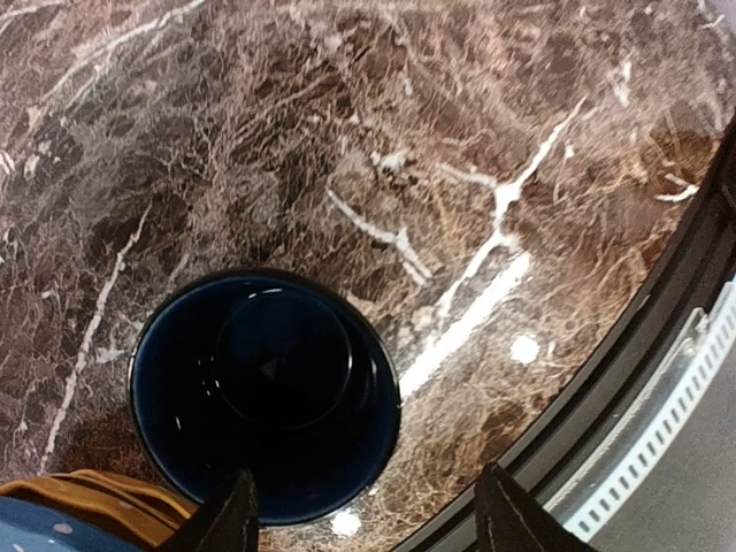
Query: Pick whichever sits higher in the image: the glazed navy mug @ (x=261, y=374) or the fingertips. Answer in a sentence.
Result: In the image, the glazed navy mug @ (x=261, y=374) appears higher than the fingertips.
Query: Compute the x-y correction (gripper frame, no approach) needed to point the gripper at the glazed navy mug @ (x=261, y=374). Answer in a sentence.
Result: It's 0.052 metres left and 0.036 metres down in the gripper's frame.
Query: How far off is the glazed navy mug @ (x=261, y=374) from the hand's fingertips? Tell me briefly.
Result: About 0.112 metres straight-line.
